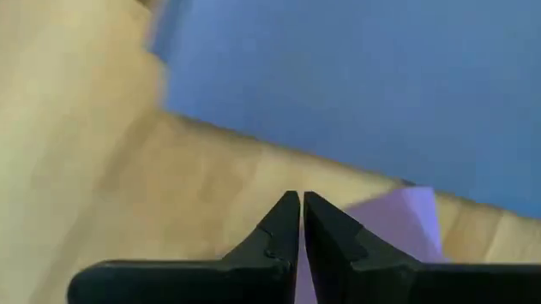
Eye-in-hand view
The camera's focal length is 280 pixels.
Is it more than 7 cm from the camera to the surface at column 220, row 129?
yes
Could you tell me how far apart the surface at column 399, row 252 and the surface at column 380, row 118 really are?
about 7.9 cm
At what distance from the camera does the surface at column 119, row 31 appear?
about 10.0 cm
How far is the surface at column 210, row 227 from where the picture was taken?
about 10.9 cm
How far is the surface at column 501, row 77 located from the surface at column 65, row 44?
about 19.8 cm
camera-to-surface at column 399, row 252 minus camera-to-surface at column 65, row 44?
about -3.5 cm
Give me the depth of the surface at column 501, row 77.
about 14.4 cm
